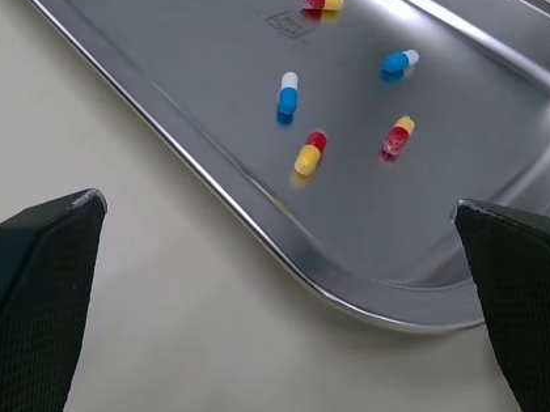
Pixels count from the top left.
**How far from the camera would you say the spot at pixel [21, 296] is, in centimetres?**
The depth is 6.4 cm.

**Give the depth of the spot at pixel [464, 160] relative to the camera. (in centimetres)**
It's 21.9 cm away.

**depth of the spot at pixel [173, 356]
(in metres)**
The spot at pixel [173, 356] sits about 0.149 m away.

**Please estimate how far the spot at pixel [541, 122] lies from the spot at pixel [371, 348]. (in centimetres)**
I'd say 15.0 cm.

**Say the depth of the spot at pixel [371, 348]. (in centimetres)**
I'd say 16.0 cm.

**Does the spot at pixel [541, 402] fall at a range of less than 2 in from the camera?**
no

